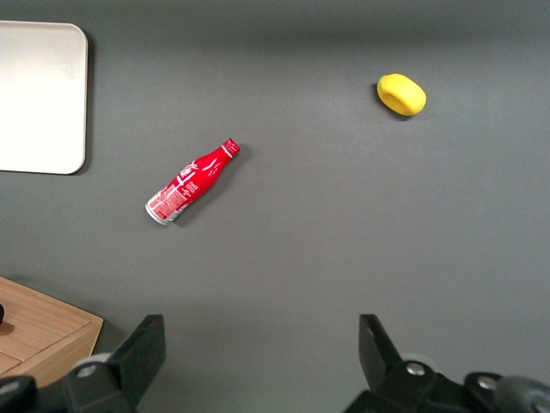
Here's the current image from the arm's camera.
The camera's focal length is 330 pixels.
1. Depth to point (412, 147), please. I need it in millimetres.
576 mm
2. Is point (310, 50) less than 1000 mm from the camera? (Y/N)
Y
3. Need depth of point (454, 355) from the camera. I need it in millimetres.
589 mm
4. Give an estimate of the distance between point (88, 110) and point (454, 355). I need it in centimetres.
79.7 cm
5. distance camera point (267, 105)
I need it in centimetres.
58.6 cm
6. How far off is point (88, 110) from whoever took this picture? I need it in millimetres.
600 mm
